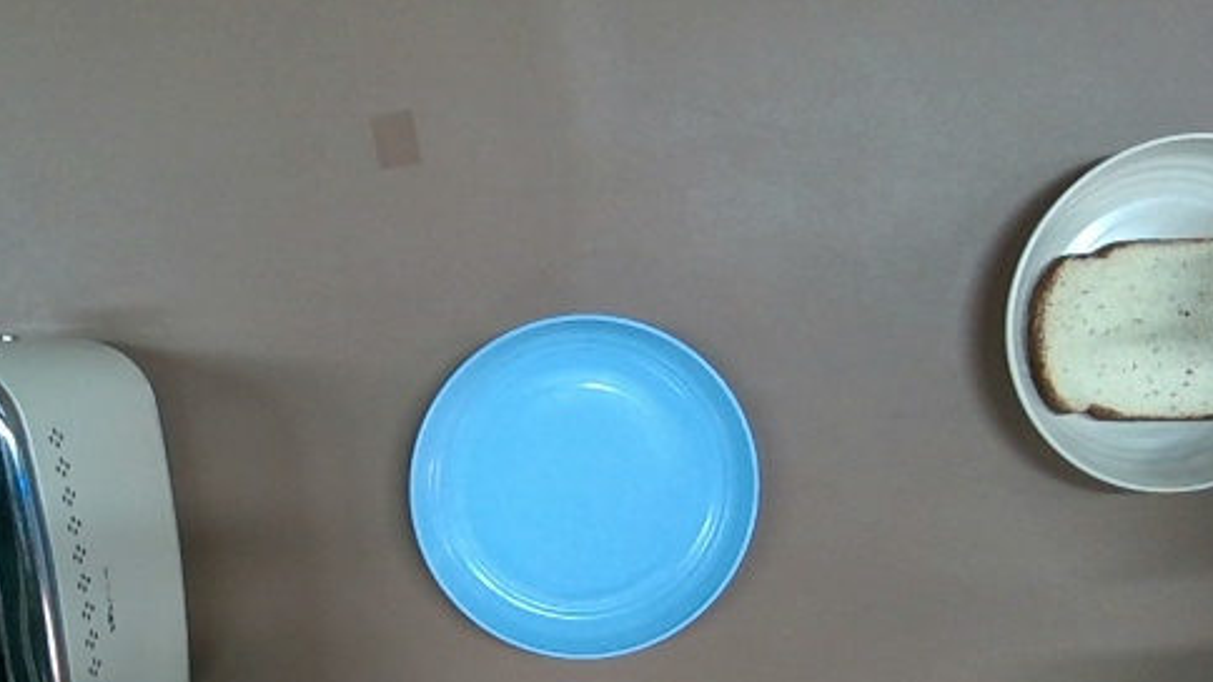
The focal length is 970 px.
On screen, must the blue plate at (x=585, y=470) move down or up to reach the bread slice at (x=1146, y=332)? Answer in JSON.
Answer: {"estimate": "up"}
Against the bread slice, is the blue plate at (x=585, y=470) positioned right or left in this shot? Answer in JSON.
Answer: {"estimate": "left"}
Compared with 10 cm, is the blue plate at (x=585, y=470) narrower? Answer in JSON.
Answer: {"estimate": false}
